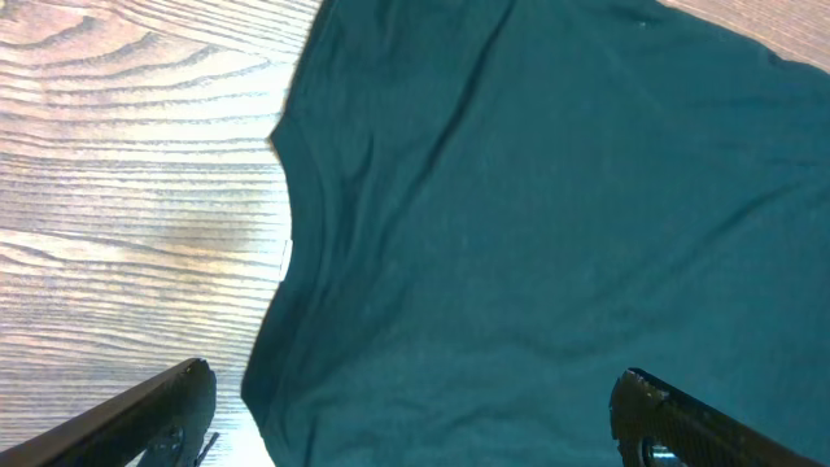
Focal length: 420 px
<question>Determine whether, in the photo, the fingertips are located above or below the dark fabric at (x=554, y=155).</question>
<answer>below</answer>
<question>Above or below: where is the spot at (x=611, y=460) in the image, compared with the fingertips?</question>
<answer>below</answer>
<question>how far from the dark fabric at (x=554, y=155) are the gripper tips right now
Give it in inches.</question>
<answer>10.4 in</answer>
